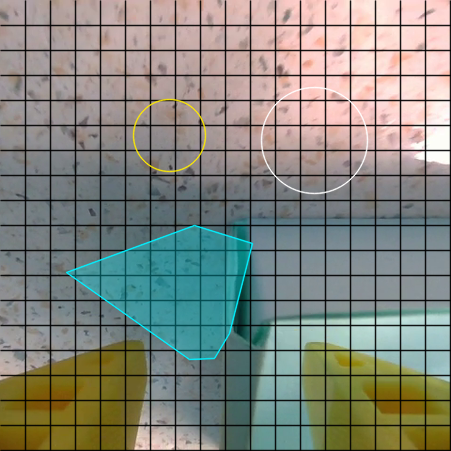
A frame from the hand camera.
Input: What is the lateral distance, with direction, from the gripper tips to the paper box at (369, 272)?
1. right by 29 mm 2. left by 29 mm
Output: 1
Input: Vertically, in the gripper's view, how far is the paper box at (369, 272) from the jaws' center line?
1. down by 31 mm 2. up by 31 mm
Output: 2
